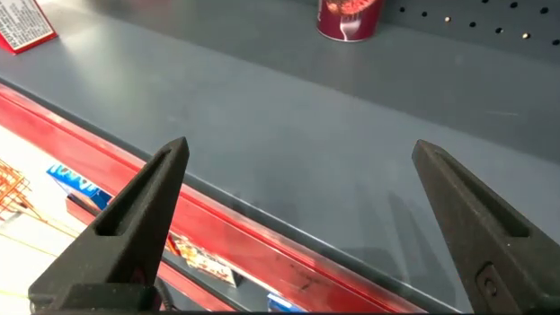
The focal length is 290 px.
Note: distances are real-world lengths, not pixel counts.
[request] how far between pixel (67, 267) and pixel (50, 23)
No need to be exact.
[reply] About 47cm.
[request] how far between pixel (376, 41) and pixel (113, 214)
No need to be exact.
[reply] About 38cm.
[request] how far between pixel (378, 220) and pixel (317, 85)
No need to be exact.
[reply] About 16cm.
[request] Depth of pixel (50, 23) from the viewer? No need to be exact.
[reply] About 40cm.
